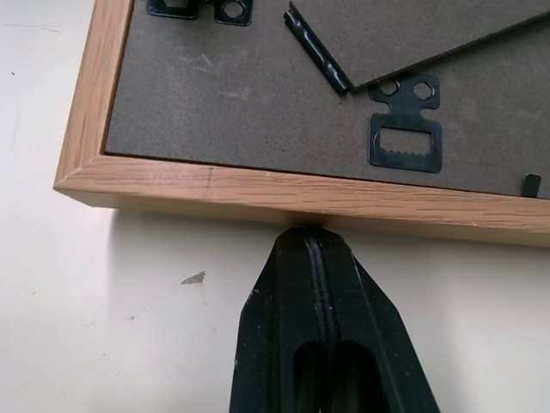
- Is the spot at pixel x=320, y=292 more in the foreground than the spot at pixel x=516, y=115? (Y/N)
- Y
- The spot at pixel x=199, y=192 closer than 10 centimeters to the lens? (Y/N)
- Y
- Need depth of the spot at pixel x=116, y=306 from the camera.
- around 9.5 centimeters
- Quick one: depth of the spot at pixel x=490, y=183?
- around 8.9 centimeters
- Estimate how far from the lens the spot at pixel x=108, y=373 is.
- around 8.9 centimeters
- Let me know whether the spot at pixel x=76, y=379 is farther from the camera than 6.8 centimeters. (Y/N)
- Y
